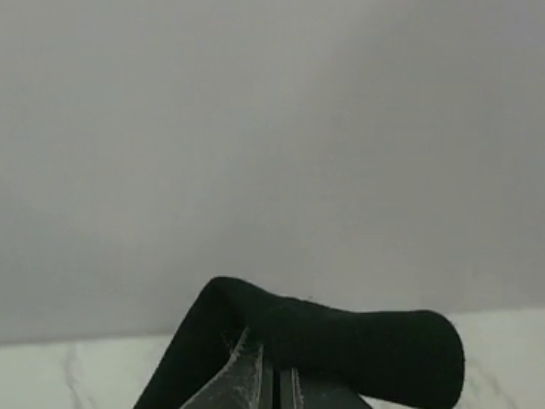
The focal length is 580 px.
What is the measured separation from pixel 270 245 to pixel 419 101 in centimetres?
20.3

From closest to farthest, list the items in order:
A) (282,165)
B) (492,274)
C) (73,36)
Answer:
(73,36) → (282,165) → (492,274)

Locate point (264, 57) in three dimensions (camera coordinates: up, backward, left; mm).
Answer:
(104, -419, 5)

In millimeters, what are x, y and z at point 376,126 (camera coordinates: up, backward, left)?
(61, -468, -84)

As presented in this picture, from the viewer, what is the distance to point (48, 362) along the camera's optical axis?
655mm

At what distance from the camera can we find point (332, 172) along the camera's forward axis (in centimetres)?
50.1

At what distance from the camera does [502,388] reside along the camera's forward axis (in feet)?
1.96

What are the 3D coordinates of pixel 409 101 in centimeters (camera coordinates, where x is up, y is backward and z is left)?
(7.9, -45.1, -10.6)

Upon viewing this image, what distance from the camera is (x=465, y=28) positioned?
40.8 centimetres

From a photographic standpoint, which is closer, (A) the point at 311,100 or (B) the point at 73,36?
(B) the point at 73,36

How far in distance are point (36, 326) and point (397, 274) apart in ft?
1.35

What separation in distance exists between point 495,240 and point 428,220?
3.25 inches

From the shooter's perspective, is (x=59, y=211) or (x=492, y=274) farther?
(x=492, y=274)

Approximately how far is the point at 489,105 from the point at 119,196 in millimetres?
318

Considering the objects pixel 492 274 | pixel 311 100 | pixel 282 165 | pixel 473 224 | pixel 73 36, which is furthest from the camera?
pixel 492 274

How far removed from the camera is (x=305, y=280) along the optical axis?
61.4 cm

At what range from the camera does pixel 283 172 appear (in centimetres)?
49.9

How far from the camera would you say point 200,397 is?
0.300 feet

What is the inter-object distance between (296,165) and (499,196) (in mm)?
194

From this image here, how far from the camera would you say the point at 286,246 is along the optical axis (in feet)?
1.87

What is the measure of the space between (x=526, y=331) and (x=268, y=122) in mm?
403

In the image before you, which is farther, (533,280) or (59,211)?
(533,280)

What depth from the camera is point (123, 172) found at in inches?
19.42
